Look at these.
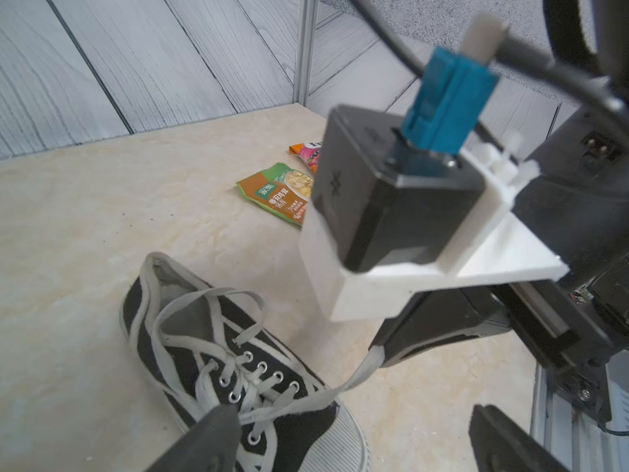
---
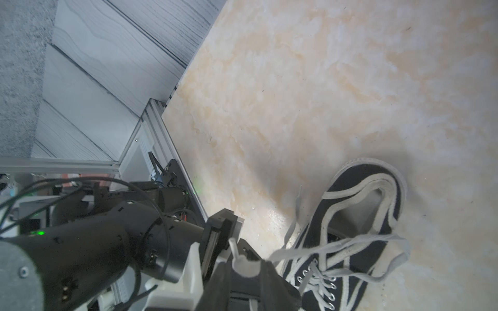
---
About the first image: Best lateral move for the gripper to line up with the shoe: left.
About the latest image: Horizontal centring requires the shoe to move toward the left.
